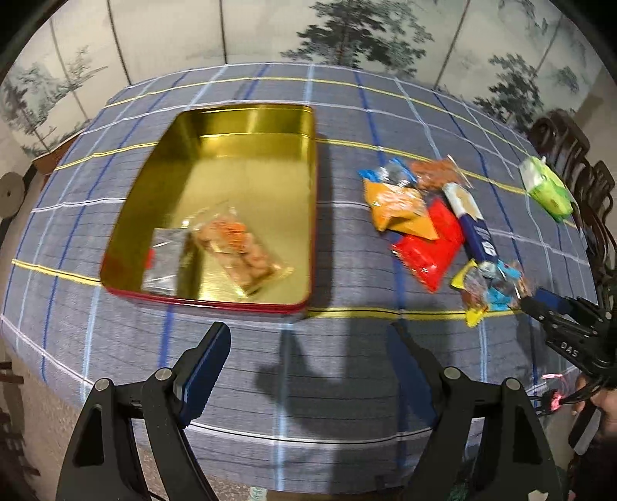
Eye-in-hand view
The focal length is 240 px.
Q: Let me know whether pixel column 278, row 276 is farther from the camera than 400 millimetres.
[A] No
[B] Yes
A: A
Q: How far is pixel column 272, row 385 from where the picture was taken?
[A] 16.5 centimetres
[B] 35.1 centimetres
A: A
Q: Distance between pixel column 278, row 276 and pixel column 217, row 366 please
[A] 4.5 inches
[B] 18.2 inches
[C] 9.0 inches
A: A
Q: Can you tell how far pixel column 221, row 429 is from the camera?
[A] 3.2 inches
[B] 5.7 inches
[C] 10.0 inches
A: B
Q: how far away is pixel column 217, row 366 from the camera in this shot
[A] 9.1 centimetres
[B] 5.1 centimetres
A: A
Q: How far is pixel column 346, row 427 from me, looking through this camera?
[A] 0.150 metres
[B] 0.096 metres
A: A
